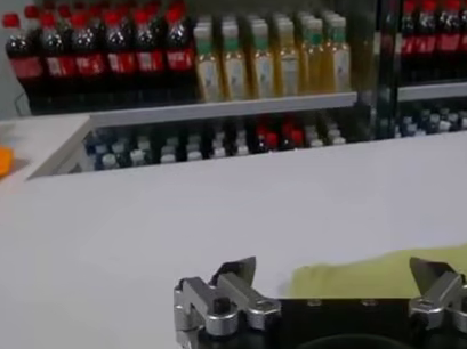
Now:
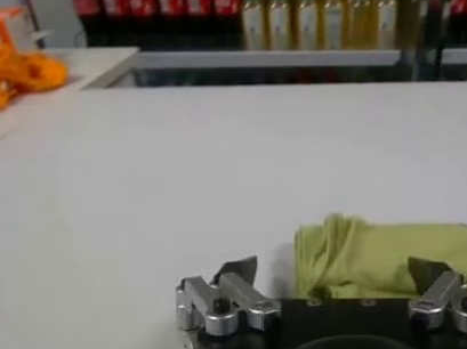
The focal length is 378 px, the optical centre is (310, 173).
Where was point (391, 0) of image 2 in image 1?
[343, 45]
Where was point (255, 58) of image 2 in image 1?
[213, 109]
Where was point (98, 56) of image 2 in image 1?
[45, 128]
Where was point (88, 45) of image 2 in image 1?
[31, 109]
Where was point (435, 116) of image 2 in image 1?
[408, 182]
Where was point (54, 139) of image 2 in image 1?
[5, 253]
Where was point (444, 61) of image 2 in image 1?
[400, 98]
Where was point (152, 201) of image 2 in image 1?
[130, 331]
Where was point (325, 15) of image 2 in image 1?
[281, 63]
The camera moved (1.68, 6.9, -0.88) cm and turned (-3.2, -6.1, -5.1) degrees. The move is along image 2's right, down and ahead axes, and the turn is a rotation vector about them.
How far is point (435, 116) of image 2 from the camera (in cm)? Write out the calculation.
Match in image 1: (408, 182)
Lens distortion: small
With the camera's turn undone = (408, 182) rotated by (3.2, 6.1, 5.1) degrees = (452, 172)
Shift in y = 172 - 116 = 56 px
Pixels from centre = 172 - 173 = -1 px
Depth = (focal length × move down - pixels from centre × move ahead) / shift = (378 × 6.9 - (-1) × (-0.88)) / 56 = (2608.2 - 0.88) / 56 = 2607.32 / 56 = 46.6 cm
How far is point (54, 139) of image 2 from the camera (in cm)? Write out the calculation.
Match in image 1: (5, 253)
Lens distortion: small
With the camera's turn undone = (5, 253) rotated by (3.2, 6.1, 5.1) degrees = (64, 203)
Shift in y = 203 - 139 = 64 px
Pixels from centre = 203 - 173 = 30 px
Depth = (focal length × move down - pixels from centre × move ahead) / shift = (378 × 6.9 - 30 × (-0.88)) / 64 = (2608.2 - (-26.4)) / 64 = 2634.6 / 64 = 41.2 cm
